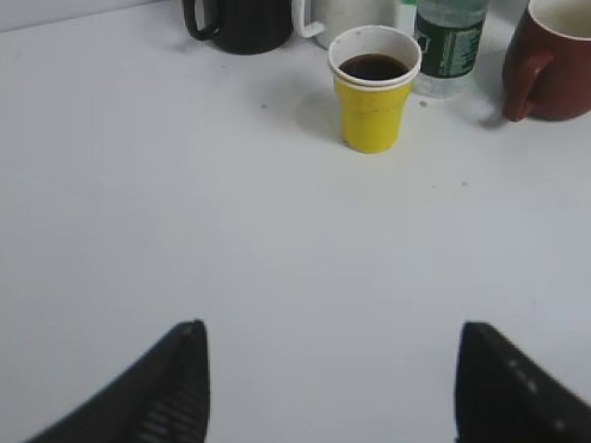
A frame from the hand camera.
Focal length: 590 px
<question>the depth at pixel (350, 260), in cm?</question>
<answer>42.1</answer>
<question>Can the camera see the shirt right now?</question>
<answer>no</answer>
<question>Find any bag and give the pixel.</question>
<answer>no bag in this image</answer>
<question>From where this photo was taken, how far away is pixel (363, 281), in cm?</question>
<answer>40.9</answer>
